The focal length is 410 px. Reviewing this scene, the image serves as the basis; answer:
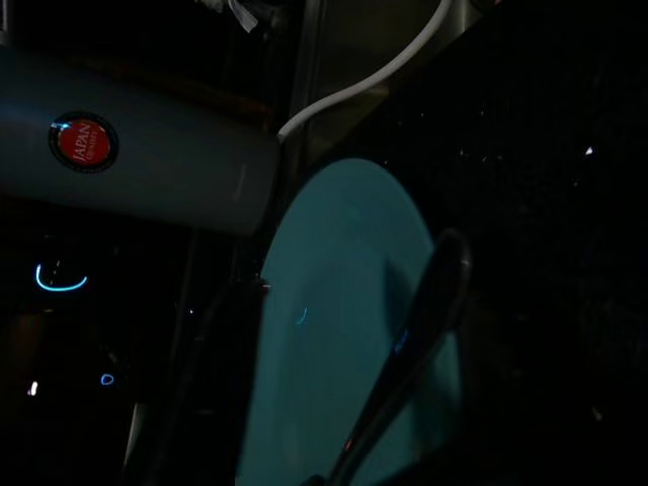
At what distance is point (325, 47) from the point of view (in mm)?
476

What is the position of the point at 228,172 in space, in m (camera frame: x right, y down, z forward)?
(-0.087, -0.064, 0.389)

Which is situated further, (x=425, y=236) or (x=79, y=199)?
(x=79, y=199)

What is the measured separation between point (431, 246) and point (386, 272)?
0.056 m

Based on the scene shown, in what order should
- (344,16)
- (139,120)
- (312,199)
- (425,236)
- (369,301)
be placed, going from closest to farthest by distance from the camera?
1. (425,236)
2. (369,301)
3. (312,199)
4. (139,120)
5. (344,16)

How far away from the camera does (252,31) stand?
0.528 metres

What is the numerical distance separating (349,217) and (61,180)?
0.886 ft

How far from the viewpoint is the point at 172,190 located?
375 millimetres

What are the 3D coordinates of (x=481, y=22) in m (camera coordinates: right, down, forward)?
(0.063, -0.085, 0.160)

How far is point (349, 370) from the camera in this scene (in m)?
0.195

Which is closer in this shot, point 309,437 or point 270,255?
point 309,437

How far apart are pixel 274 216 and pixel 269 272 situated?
0.115 m

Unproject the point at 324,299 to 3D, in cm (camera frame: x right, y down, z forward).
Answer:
(0.2, 3.3, 23.3)

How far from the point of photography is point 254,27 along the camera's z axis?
51.3 cm

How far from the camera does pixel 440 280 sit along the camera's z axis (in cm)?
10.3

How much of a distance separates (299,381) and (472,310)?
0.171 m

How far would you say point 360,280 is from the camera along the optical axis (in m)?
0.199

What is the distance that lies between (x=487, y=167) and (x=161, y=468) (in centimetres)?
12.7

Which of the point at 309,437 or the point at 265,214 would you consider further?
the point at 265,214

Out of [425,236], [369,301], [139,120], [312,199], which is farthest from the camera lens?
[139,120]

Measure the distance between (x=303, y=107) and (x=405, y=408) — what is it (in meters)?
0.401

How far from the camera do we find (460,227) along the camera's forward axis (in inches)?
5.79

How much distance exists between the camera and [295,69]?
0.480 meters
